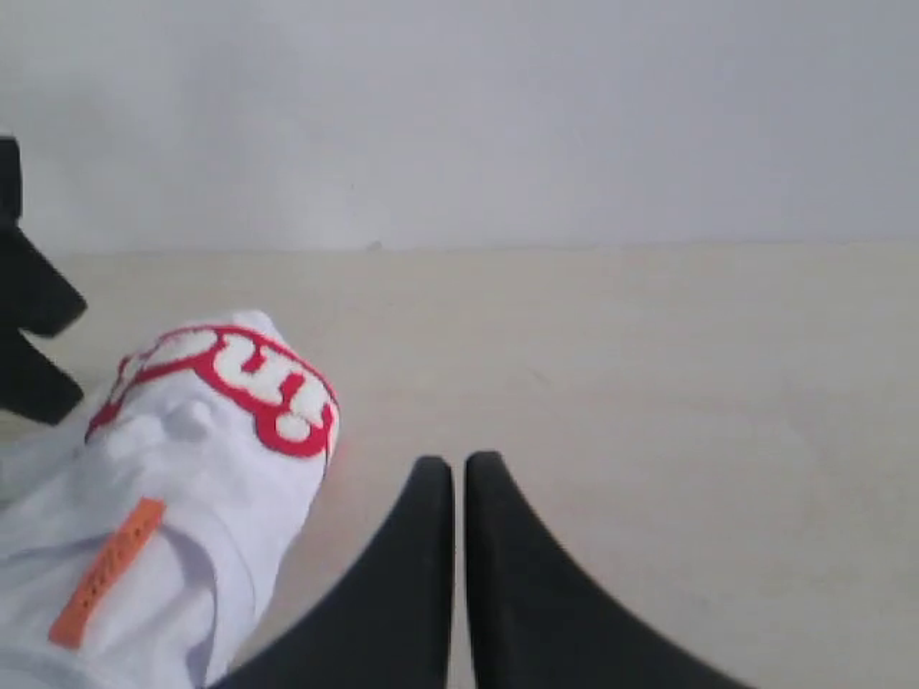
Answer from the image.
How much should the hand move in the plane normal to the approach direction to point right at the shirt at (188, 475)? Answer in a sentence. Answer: In the gripper frame, pointing the fingers straight at the shirt at (188, 475) calls for a shift of 12.5 cm left and 11.3 cm down.
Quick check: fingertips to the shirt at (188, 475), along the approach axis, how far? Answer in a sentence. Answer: Along the gripper's pointing direction, the shirt at (188, 475) lies ahead of the fingertips by 18.7 cm.
